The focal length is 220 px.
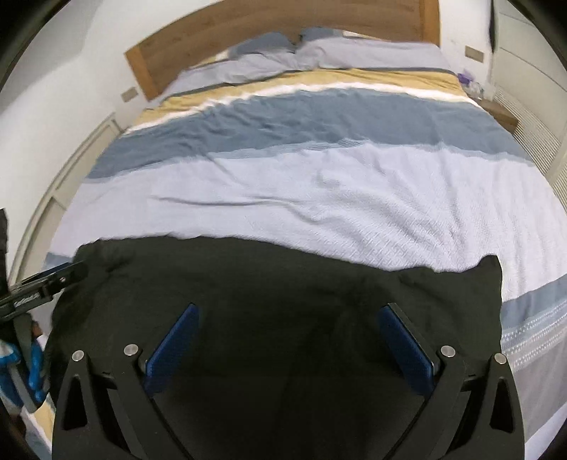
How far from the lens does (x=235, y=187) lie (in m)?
0.372

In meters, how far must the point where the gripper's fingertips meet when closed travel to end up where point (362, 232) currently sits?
0.184

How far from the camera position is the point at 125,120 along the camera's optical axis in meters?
1.206

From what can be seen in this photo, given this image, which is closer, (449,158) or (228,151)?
(449,158)

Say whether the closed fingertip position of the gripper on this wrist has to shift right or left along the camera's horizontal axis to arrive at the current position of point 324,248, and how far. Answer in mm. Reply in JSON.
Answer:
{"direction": "right", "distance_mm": 44}

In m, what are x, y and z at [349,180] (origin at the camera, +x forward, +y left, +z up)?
(0.330, -0.096, 0.098)

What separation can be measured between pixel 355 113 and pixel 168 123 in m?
0.689

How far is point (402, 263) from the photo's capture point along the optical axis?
9.63 inches

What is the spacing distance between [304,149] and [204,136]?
0.309 m

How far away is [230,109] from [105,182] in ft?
1.645

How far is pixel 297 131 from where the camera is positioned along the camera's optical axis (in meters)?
0.434

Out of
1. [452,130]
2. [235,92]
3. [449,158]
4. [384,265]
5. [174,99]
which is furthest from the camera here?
[174,99]

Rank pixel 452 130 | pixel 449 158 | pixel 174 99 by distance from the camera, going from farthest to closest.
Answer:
pixel 174 99 → pixel 452 130 → pixel 449 158

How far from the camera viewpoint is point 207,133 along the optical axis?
52.0 centimetres

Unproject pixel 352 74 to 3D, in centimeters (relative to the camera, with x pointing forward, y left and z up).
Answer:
(61.6, -23.6, 63.1)

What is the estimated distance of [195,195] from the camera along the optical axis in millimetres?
385

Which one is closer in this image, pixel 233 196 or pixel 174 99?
pixel 233 196

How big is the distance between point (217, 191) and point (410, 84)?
0.779 m

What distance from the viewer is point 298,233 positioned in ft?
0.974

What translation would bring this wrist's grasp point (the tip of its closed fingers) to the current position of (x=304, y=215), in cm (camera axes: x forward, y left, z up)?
(18.2, -2.0, 7.5)

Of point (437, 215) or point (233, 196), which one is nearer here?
point (437, 215)

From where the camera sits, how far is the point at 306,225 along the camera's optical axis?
0.301m

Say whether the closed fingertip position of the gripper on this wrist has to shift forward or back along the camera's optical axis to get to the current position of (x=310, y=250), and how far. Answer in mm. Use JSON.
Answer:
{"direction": "forward", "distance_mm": 150}

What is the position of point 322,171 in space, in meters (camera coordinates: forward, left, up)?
(0.353, -0.056, 0.119)

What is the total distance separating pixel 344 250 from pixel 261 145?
0.298 meters

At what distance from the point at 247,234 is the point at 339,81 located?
0.665m

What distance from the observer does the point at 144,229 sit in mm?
372
